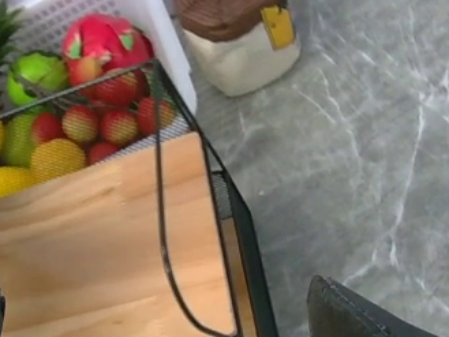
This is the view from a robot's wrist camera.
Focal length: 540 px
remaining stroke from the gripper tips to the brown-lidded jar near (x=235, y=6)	0.390 m
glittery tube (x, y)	Not visible
